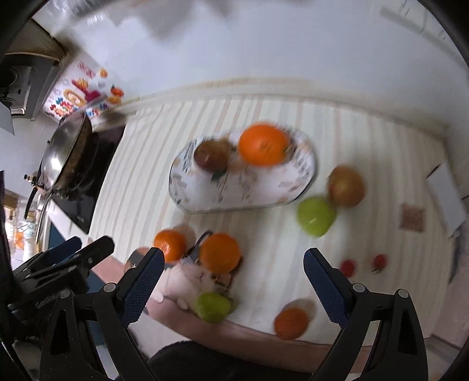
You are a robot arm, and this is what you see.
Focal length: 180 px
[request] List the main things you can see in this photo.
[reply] Oval plate, round fruit, metal cookware, black grippers
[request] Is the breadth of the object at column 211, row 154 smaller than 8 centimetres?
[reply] yep
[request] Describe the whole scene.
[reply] A light-coloured surface is seen from above, with round orange, green and brown fruit-like items scattered over it and two more on an oval dish. Metal cookware sits at the left side. Black robot grippers reach in from the bottom corners.
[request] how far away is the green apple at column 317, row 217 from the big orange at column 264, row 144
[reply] 13.1 centimetres
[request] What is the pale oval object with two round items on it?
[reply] It is a plate.
